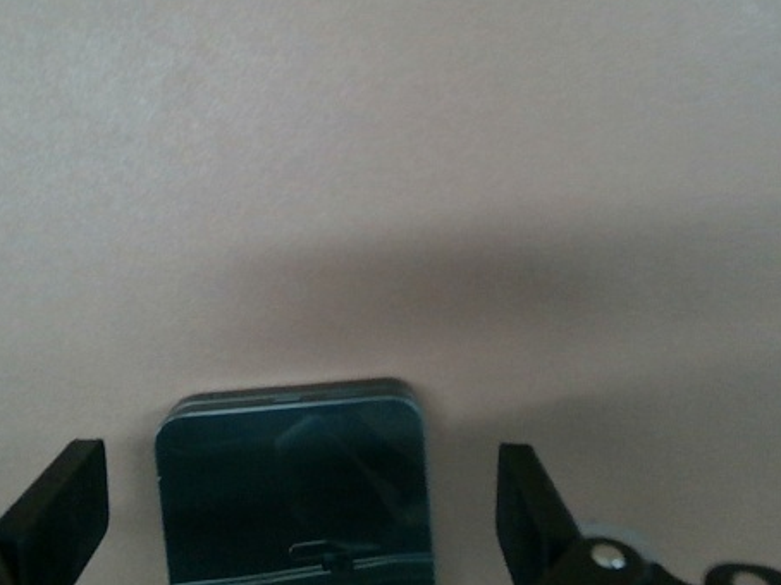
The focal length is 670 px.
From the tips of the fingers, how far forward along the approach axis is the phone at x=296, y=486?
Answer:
1 centimetre
